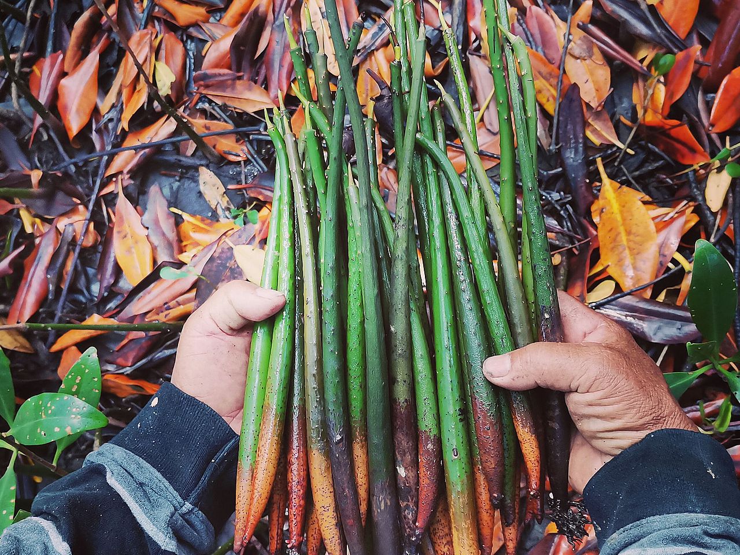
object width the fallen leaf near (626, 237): 1.8 in
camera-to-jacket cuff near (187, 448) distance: 14.7 in
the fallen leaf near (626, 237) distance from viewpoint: 17.3 in
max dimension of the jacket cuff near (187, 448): 3.5 in
